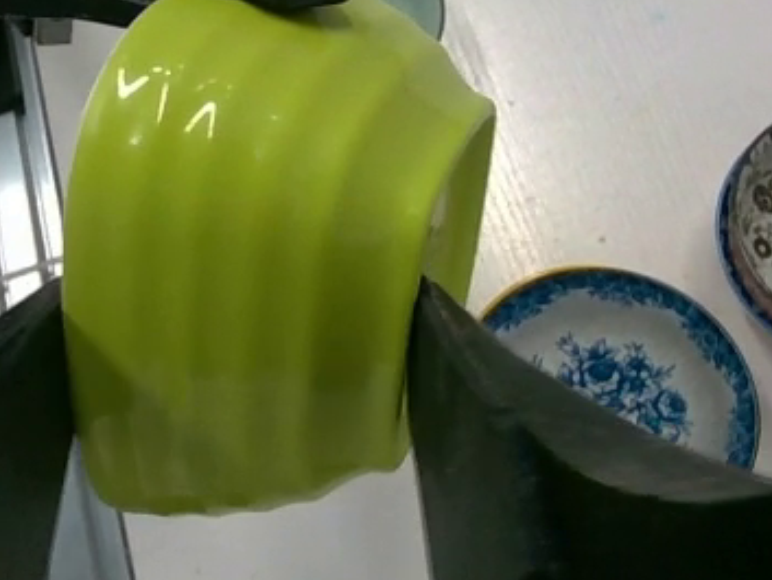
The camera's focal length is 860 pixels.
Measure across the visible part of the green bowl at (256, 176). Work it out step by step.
Actual size ≈ 7.7 cm
Edge pixels: (269, 505), (284, 17)
Size in pixels = sqrt((284 - 269)^2 + (505 - 17)^2) = 488 px
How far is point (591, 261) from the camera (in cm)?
43.7
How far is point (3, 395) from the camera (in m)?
0.10
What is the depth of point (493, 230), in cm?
45.2
